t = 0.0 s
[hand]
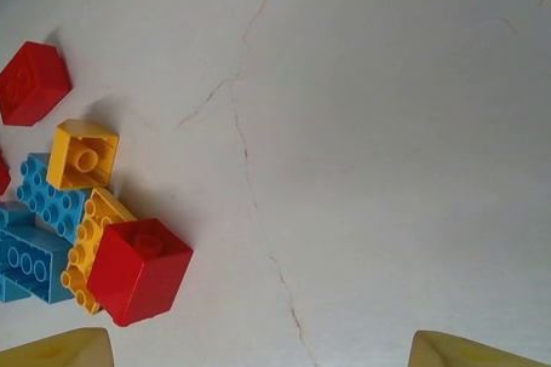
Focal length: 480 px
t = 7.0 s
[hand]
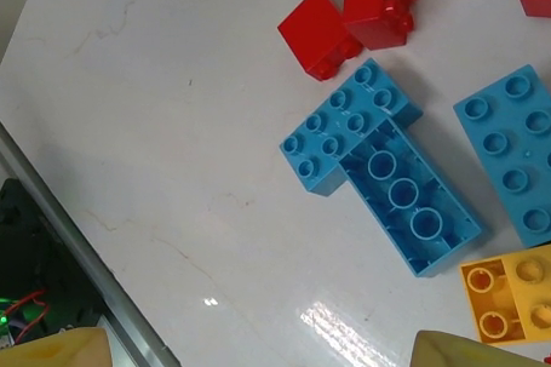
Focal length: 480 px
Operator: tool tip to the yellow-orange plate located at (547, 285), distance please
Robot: 4.8 inches.
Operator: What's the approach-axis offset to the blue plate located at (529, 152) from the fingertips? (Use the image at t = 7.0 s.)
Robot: 3.6 inches.
